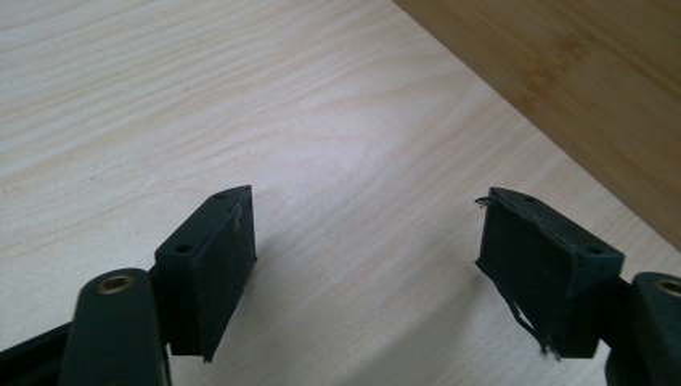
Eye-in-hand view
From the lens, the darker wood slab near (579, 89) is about 114 mm away.
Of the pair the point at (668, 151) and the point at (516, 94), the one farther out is the point at (516, 94).
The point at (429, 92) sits 140 mm from the camera.
